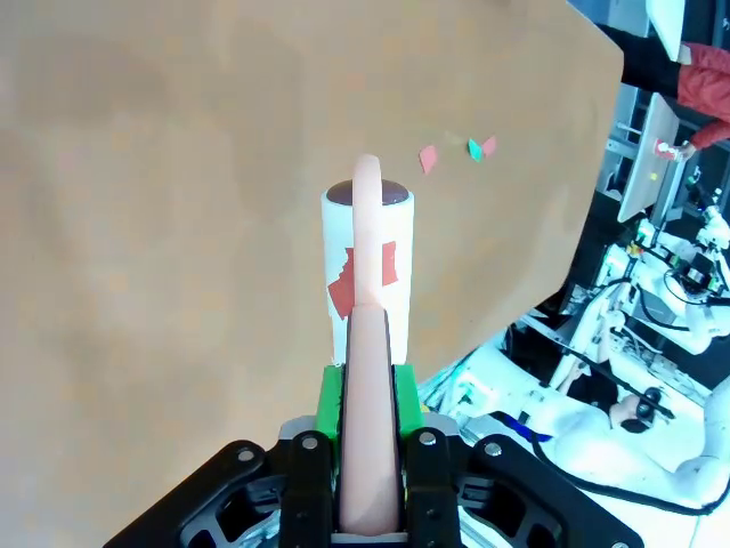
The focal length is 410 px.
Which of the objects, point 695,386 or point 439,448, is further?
point 695,386

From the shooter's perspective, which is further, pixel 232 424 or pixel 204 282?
pixel 232 424

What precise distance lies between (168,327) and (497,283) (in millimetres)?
516

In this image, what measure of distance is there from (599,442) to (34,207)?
0.962m

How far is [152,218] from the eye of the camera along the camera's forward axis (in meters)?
0.234

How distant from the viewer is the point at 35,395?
0.700ft

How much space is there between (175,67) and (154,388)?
232 mm

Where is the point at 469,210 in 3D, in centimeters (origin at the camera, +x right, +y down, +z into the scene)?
(12.6, -8.4, 48.2)

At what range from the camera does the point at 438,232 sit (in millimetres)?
457

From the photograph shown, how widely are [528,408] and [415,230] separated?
0.644m

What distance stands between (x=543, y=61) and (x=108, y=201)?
511 mm

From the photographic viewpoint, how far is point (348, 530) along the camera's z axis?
84mm

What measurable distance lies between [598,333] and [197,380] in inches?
91.54

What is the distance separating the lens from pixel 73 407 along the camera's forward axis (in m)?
0.240

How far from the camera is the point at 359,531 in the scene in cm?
8.4

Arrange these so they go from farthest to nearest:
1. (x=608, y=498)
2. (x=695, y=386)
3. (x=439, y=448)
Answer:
1. (x=695, y=386)
2. (x=608, y=498)
3. (x=439, y=448)

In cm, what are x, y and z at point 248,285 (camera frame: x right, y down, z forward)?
(-9.0, 0.4, 31.1)

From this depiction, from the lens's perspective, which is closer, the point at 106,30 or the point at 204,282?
the point at 106,30

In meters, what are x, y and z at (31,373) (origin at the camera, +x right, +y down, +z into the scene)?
(-0.223, 0.063, 0.207)

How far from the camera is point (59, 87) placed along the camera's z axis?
157mm

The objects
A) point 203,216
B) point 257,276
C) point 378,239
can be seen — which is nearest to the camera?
point 378,239

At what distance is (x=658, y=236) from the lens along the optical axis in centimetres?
209.2

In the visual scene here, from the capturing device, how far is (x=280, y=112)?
26.1cm
